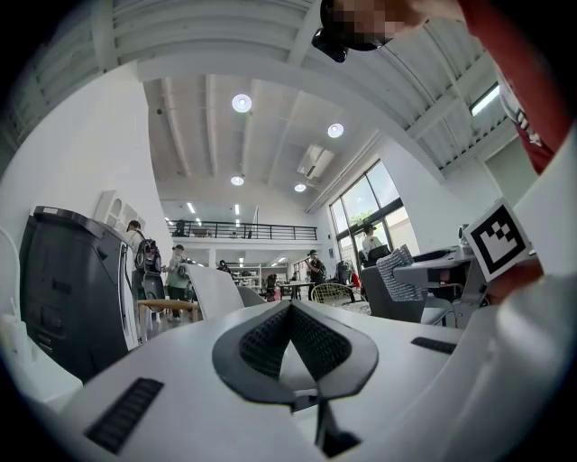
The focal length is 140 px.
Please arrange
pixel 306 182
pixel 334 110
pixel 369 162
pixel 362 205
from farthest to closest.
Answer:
pixel 306 182 → pixel 362 205 → pixel 369 162 → pixel 334 110

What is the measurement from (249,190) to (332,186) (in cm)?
397.1

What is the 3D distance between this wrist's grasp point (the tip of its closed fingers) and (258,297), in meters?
0.906

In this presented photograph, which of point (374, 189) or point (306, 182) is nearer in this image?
point (374, 189)

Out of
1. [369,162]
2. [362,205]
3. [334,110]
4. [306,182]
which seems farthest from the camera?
[306,182]

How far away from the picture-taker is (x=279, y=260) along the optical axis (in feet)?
22.639

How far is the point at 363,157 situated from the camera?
4304mm

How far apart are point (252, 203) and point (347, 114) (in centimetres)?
541.5

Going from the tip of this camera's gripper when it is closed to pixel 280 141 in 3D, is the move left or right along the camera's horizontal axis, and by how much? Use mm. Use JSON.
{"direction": "left", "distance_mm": 270}

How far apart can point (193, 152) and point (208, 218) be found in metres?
3.222

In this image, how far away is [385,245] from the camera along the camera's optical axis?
152.7 cm

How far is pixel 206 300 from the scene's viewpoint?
0.475m

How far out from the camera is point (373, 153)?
3.966 metres

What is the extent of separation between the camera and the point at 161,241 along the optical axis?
2673mm

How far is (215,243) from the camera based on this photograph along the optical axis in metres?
5.523

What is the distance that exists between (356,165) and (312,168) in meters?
1.752

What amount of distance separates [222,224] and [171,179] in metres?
3.453

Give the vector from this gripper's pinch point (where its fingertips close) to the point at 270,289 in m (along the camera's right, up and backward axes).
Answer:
(-0.690, -2.077, -4.884)

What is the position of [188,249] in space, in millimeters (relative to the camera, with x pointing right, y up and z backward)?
(-4313, -678, -5156)

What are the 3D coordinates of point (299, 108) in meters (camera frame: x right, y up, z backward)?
(0.392, 4.083, -3.489)

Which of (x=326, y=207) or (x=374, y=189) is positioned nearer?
(x=374, y=189)

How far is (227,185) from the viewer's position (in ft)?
20.074

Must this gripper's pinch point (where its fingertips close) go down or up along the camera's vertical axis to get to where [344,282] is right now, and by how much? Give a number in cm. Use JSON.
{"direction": "down", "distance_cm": 177.2}

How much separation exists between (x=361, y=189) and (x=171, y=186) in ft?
28.193

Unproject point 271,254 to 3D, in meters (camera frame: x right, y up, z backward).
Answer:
(-0.782, -0.987, -6.588)

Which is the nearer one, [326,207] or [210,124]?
[210,124]

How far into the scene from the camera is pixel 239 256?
619.1 centimetres
